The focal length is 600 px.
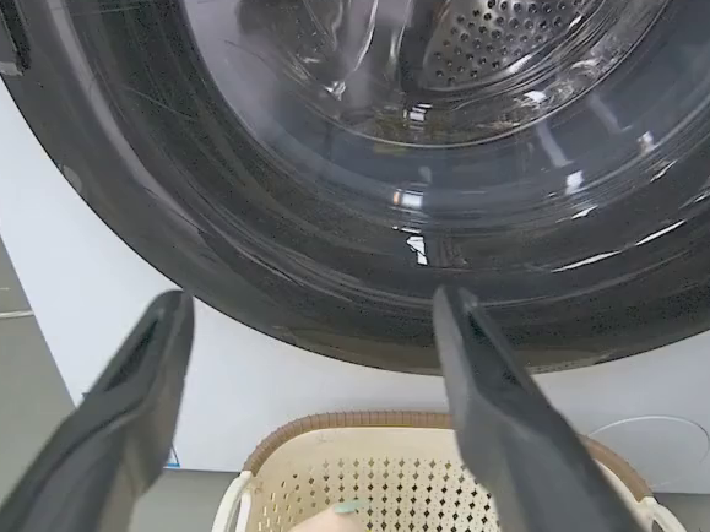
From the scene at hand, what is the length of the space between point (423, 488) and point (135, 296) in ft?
0.948

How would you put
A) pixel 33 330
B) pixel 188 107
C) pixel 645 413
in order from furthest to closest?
pixel 33 330, pixel 645 413, pixel 188 107

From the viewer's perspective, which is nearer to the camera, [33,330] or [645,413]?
[645,413]

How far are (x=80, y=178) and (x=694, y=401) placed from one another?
0.472m

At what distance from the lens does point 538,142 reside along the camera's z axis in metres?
0.379

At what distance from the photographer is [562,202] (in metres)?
0.366

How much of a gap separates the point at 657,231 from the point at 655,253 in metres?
0.013

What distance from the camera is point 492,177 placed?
383 mm

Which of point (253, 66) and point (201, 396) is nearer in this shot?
point (253, 66)

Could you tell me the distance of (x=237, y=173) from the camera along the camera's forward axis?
351mm

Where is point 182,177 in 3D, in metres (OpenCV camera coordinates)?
(-0.101, -0.050, 0.338)

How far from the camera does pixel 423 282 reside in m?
0.371

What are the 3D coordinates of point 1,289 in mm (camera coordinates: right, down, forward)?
(-522, 36, 847)

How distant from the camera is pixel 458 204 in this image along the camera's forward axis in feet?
1.264

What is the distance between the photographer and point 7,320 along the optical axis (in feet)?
2.609

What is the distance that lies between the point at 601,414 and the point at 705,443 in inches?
4.06

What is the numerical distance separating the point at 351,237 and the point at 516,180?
0.110 meters

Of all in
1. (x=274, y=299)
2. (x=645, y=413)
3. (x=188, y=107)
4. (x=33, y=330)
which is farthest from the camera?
(x=33, y=330)

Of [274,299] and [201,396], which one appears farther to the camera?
[201,396]

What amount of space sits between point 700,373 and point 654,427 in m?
0.068

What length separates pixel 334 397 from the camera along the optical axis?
1.604 ft

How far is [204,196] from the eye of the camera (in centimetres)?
34.5

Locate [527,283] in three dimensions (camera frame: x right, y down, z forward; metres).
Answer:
(0.102, 0.011, 0.365)
